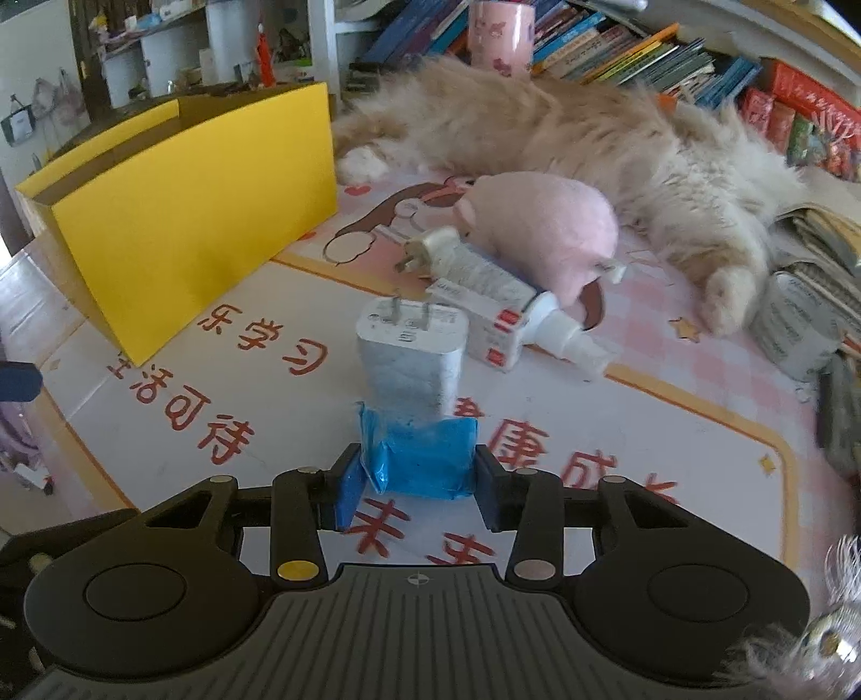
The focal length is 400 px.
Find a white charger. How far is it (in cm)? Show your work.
Position in the image: (412, 356)
Opposite edges: (358, 353), (460, 371)
Apparent size = √((460 - 358)² + (371 - 353)²) = 104 px
Physical size ≈ 4.2 cm
Depth = focal length · physical size / apparent size = 400 · 4.2 / 104 = 16.2 cm
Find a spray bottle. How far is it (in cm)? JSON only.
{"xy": [565, 329], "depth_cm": 19.5}
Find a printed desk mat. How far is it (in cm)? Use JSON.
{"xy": [673, 447], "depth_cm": 17.3}
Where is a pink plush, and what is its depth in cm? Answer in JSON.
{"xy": [544, 232], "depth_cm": 20.6}
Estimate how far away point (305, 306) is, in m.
0.24
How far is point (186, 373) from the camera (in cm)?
20.7
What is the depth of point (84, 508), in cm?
14.6
